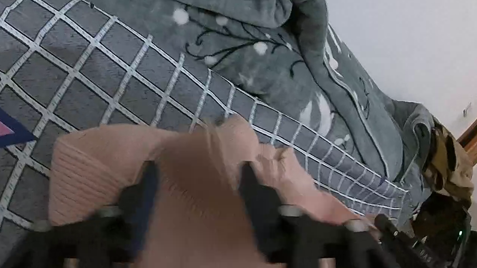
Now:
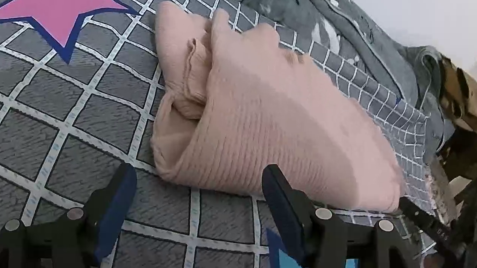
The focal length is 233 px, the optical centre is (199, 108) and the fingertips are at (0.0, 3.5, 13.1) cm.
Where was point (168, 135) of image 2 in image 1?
out of view
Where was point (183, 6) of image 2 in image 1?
[113, 100]
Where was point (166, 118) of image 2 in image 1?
out of view
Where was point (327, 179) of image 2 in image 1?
out of view
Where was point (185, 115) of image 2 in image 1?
out of view
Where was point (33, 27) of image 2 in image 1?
out of view
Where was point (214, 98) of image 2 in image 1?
out of view
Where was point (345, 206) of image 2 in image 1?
out of view
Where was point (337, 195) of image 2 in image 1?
out of view
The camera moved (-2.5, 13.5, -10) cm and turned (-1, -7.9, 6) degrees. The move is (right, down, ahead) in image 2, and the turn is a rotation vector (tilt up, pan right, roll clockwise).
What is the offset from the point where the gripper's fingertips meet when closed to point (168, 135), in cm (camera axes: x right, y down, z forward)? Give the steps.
In image 1: out of view, so can't triangulate
Estimated depth ≈ 14.1 cm
Right of the camera = (x - centre x) * depth / focal length = (168 - 199) * 14.1 / 233 = -1.9 cm
Down from the camera = (y - centre y) * depth / focal length = (135 - 108) * 14.1 / 233 = 1.6 cm
Offset = (right, down, depth) - fingertips = (-1.9, 1.6, 14.1) - (0.0, 3.5, 13.1) = (-1.9, -1.9, 1.0) cm
Would the fingertips close on that exact spot? no
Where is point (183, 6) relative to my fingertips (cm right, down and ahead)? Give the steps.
In image 1: (113, 100)
Lens distortion: too large to triangulate
Estimated depth ≈ 29.1 cm
Right of the camera ≈ -2.1 cm
Down from the camera ≈ -13.7 cm
Offset = (right, down, depth) - fingertips = (-2.1, -13.7, 29.1) - (0.0, 3.5, 13.1) = (-2.1, -17.2, 16.0) cm
Would the fingertips close on that exact spot? no
